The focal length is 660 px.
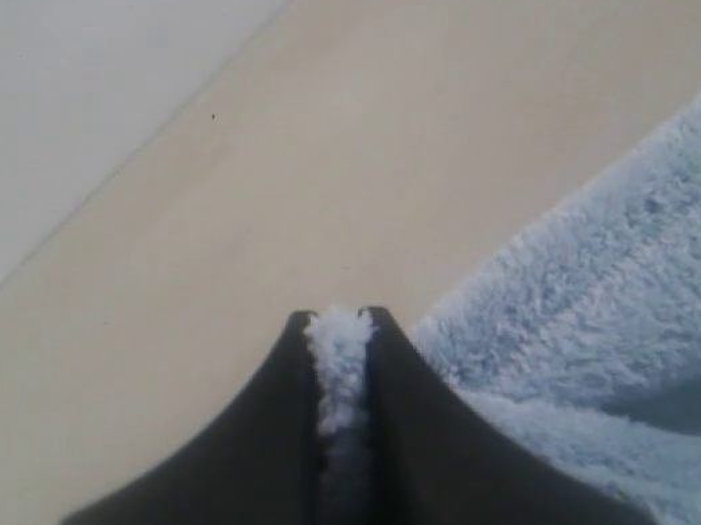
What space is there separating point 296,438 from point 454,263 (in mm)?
352

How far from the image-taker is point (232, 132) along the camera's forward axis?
592mm

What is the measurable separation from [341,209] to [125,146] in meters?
0.284

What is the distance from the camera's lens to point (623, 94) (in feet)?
1.313

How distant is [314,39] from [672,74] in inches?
11.95

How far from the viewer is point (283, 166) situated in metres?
0.537

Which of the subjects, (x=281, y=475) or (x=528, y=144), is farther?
(x=528, y=144)

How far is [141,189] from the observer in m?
0.634

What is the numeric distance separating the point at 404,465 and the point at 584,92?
0.394 meters

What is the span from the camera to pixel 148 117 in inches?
25.28

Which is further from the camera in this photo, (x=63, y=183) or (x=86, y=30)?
(x=63, y=183)

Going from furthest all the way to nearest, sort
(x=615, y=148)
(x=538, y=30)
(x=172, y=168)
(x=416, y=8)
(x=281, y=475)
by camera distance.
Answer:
(x=172, y=168) → (x=416, y=8) → (x=538, y=30) → (x=615, y=148) → (x=281, y=475)

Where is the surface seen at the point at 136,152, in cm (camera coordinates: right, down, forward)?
(-21.6, -11.1, 66.1)

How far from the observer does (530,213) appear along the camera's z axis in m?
0.405

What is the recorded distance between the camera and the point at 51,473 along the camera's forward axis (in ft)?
1.827

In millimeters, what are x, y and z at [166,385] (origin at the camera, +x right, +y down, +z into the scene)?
(-143, 95, 523)

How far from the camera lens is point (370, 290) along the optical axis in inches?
17.60
